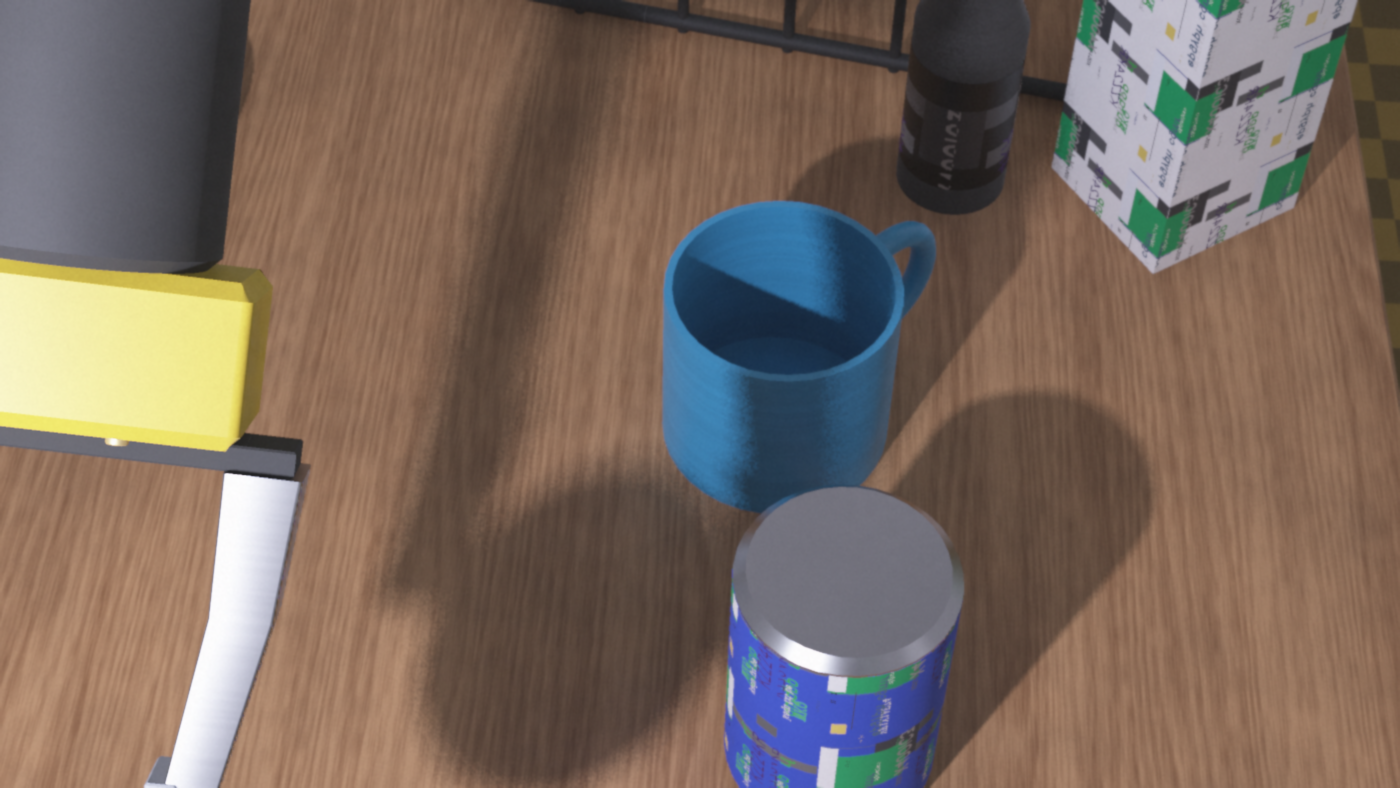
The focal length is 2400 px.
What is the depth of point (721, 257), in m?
0.917
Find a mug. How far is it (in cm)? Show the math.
Position in the image: (784, 322)
Opposite edges: (663, 338), (893, 376)
Size in pixels = √((893 − 663)² + (376 − 338)²) = 233 px
Actual size ≈ 8.6 cm
Depth = focal length × actual size ÷ size in pixels = 2400 × 8.6 ÷ 233 = 88.6 cm
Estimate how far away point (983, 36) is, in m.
0.940
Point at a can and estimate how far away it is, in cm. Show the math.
Position in the image: (840, 642)
Opposite edges: (729, 632), (954, 644)
Size in pixels = √((954 − 729)² + (644 − 632)²) = 225 px
Actual size ≈ 7.2 cm
Depth = focal length × actual size ÷ size in pixels = 2400 × 7.2 ÷ 225 = 76.8 cm
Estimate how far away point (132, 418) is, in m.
0.511
